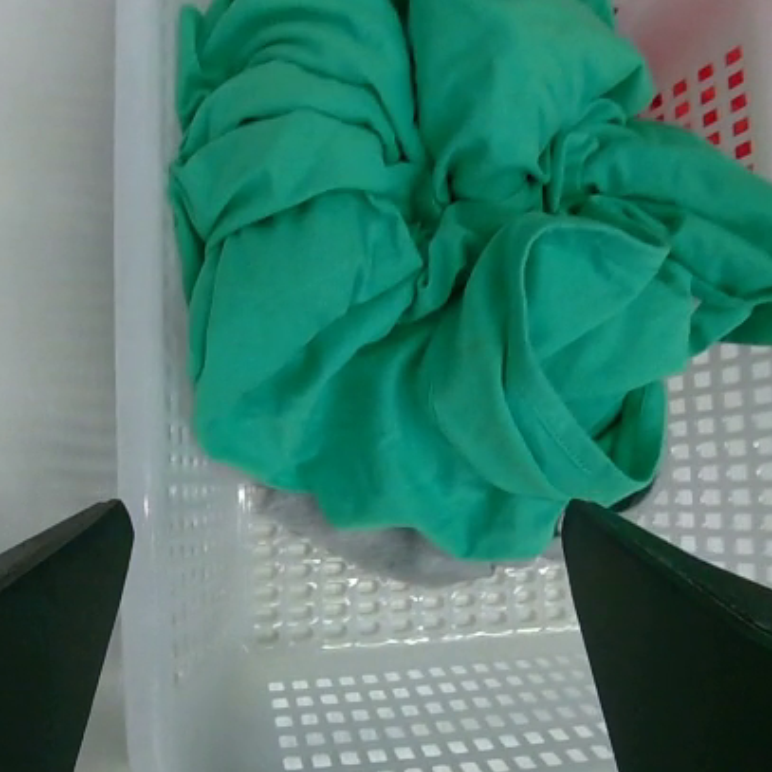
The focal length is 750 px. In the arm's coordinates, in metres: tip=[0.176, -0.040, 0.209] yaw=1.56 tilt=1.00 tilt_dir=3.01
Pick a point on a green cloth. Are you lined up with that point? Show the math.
Green cloth: pixel (456, 266)
Going straight down, the gripper lands at: (275, 508)
Error right in the picture ≈ 0.056 m
Error up in the picture ≈ 0.086 m
Picture right, in the arm's axes = (cos(yaw), sin(yaw)) = (cos(1.56), sin(1.56)) = (0.011, 1.000)
Picture up, in the arm's axes = (-sin(yaw), cos(yaw)) = (-1.000, 0.011)
Move = error right × picture right + error up × picture up = 0.056 × (0.011, 1.000) + 0.086 × (-1.000, 0.011) = (-0.085, 0.057) m
New position = tip + move = (0.176, -0.040) + (-0.085, 0.057) = (0.091, 0.017) m
Length of the move = √((-0.085)² + 0.057²) = 0.102 m
Lined up (within 0.02 m)? 0.102 ≥ 0.02, so no
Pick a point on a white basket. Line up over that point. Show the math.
White basket: pixel (321, 706)
Going straight down, the gripper lands at: (275, 508)
Error right in the picture ≈ 0.018 m
Error up in the picture ≈ -0.081 m
Picture right, in the arm's axes = (cos(yaw), sin(yaw)) = (cos(1.56), sin(1.56)) = (0.011, 1.000)
Picture up, in the arm's axes = (-sin(yaw), cos(yaw)) = (-1.000, 0.011)
Move = error right × picture right + error up × picture up = 0.018 × (0.011, 1.000) + (-0.081) × (-1.000, 0.011) = (0.081, 0.017) m
New position = tip + move = (0.176, -0.040) + (0.081, 0.017) = (0.257, -0.023) m
Length of the move = √(0.081² + 0.017²) = 0.083 m
Lined up to begin with (within 0.02 m)? 0.083 ≥ 0.02, so no
